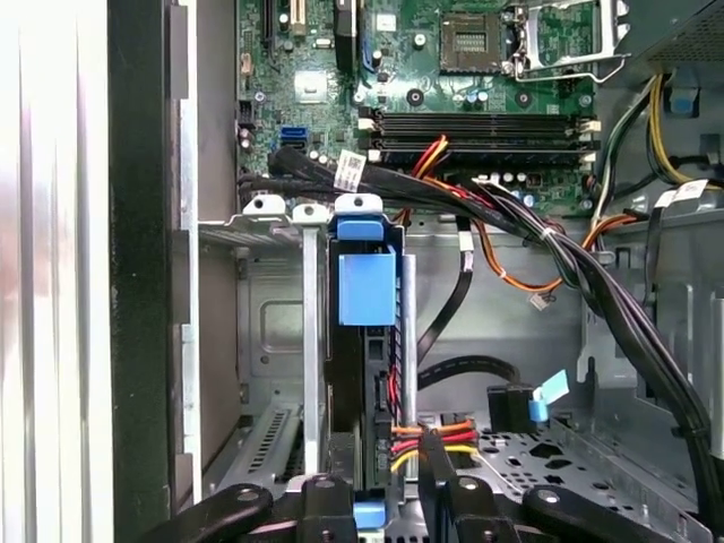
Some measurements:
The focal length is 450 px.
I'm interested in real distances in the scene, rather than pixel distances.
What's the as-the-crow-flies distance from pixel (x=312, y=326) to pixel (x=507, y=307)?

Around 7.9 inches.

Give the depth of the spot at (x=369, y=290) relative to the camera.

Depth: 6.5 inches.

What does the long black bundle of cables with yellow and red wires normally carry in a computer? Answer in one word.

Power

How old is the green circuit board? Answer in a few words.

Can't tell from the photo.

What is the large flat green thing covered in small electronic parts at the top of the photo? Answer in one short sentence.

It is a computer motherboard.

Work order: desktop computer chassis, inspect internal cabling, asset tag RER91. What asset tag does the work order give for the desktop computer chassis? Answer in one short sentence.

The asset tag is RER91.

